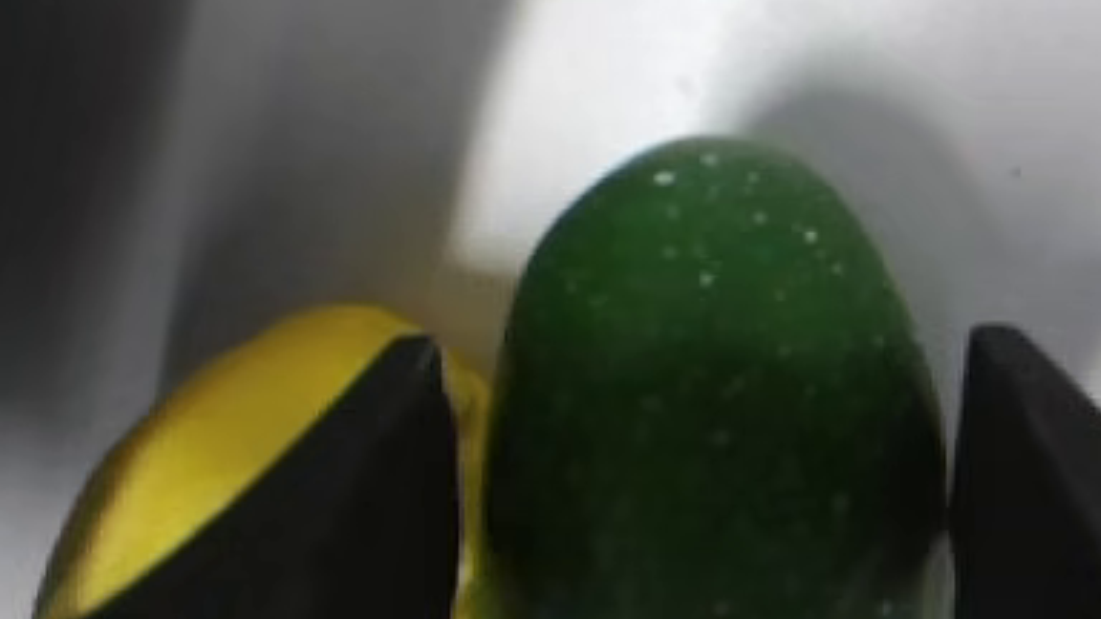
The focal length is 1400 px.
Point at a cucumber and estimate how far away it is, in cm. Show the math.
Position in the image: (715, 474)
Edges: (485, 500), (940, 521)
Apparent span = sqrt((940 - 485)^2 + (521 - 500)^2) = 455 px
True span: about 3.9 cm
Distance from the camera = focal length * true span / apparent span = 1400 * 3.9 / 455 = 12.0 cm
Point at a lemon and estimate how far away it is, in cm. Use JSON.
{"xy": [219, 431], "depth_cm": 13.9}
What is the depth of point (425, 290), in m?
0.166
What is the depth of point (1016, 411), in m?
0.102
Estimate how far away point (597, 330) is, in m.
0.116
